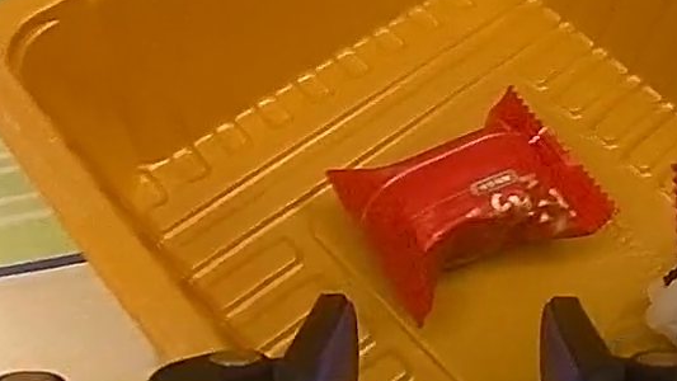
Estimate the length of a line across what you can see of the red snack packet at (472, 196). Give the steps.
True size ≈ 6.0 cm
Opposite edges: (373, 247), (564, 149)
Size in pixels = √((564 − 373)² + (247 − 149)²) = 215 px
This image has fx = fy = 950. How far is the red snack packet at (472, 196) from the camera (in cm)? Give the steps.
Distance = focal length × true size ÷ size in pixels = 950 × 6.0 ÷ 215 = 26.5 cm
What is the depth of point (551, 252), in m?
0.274
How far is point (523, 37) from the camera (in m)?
0.328
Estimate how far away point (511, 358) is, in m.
0.250
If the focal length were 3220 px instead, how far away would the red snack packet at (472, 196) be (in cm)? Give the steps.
Distance = focal length × true size ÷ size in pixels = 3220 × 6.0 ÷ 215 = 89.9 cm
